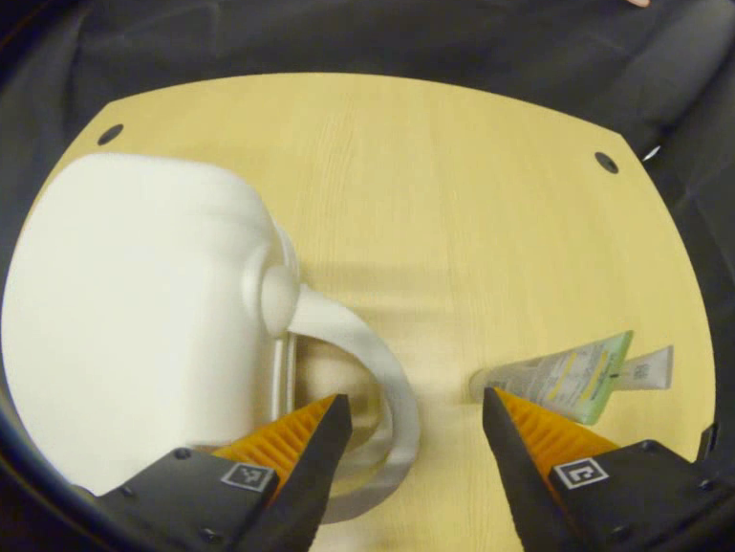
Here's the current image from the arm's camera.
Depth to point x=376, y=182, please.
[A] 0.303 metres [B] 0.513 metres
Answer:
[A]
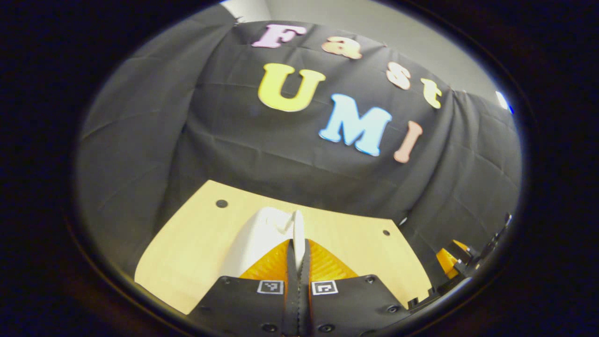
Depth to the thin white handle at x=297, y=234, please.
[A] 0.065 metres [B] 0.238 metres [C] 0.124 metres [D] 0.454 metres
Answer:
[C]
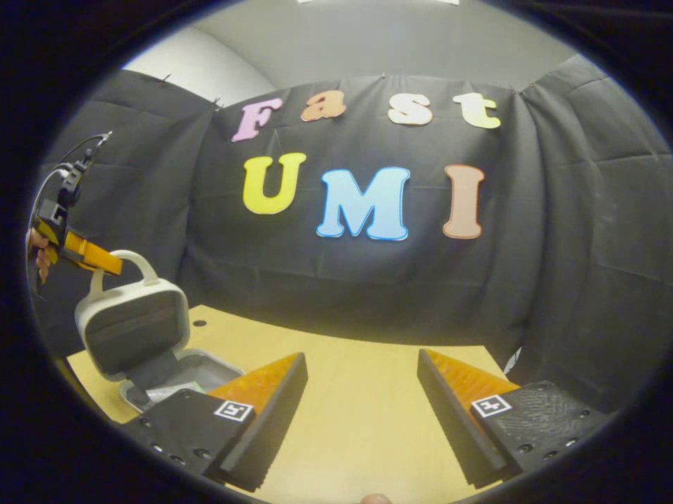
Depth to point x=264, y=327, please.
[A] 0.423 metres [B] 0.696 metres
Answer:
[B]
